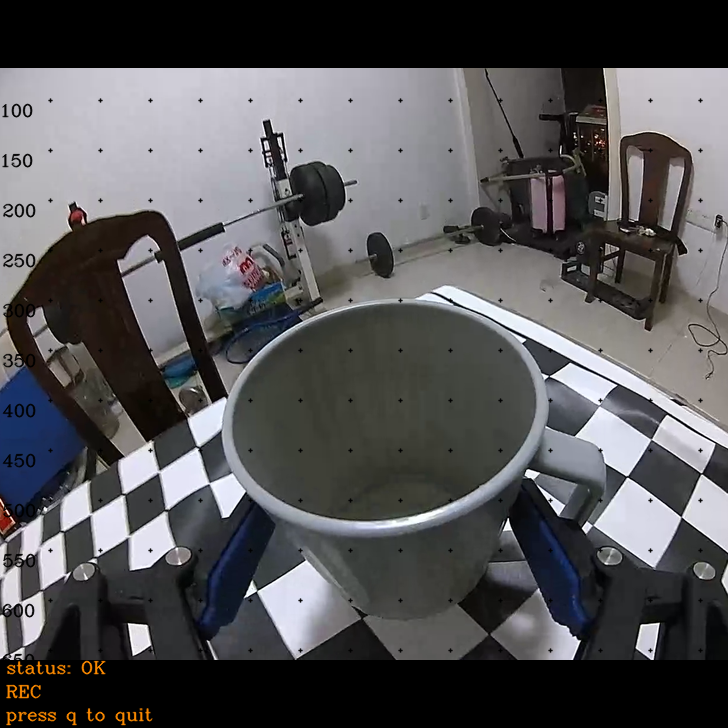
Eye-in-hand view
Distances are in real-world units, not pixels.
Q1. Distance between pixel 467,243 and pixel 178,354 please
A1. 6.6 ft

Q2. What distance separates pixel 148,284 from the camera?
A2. 5.3 ft

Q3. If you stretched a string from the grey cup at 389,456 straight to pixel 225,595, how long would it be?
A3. 0.3 ft

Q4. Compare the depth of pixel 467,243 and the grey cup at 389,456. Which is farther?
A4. Pixel 467,243

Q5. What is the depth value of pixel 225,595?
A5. 0.2 ft

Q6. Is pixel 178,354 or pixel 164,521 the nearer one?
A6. Pixel 164,521

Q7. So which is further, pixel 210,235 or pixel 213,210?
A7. Pixel 213,210

